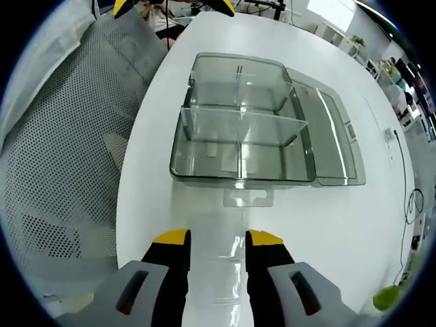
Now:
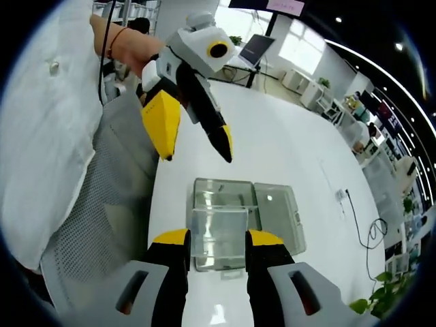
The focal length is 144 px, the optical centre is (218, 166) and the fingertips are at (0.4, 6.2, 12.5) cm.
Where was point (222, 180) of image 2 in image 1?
[239, 57]
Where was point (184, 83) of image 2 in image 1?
out of view
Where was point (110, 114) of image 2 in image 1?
[103, 23]
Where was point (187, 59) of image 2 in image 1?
out of view
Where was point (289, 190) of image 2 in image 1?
[335, 96]
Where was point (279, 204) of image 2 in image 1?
[324, 106]
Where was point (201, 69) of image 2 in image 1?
out of view
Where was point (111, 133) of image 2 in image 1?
[104, 40]
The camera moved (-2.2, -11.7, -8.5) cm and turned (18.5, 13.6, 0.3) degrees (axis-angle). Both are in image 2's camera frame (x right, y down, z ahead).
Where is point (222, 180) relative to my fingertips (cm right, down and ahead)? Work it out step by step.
Match in image 1: (239, 57)
Lens distortion: too large to triangulate
Depth ~ 27.4 cm
Right of the camera = (x - centre x) * depth / focal length = (222 - 218) * 27.4 / 144 = 0.8 cm
Down from the camera = (y - centre y) * depth / focal length = (180 - 166) * 27.4 / 144 = 2.7 cm
From the fingertips = (right, down, depth) - fingertips = (0.8, 2.7, 27.4) - (0.4, 6.2, 12.5) = (0.4, -3.5, 14.9) cm
If I closed now, would that point be between the fingertips? no
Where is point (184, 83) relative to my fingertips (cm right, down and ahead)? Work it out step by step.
Match in image 1: out of view, so can't triangulate
Depth ~ 17.3 cm
Right of the camera ~ -4.7 cm
Down from the camera ~ -11.5 cm
From the fingertips = (right, down, depth) - fingertips = (-4.7, -11.5, 17.3) - (0.4, 6.2, 12.5) = (-5.1, -17.7, 4.8) cm
If I closed now, would that point be between the fingertips? no
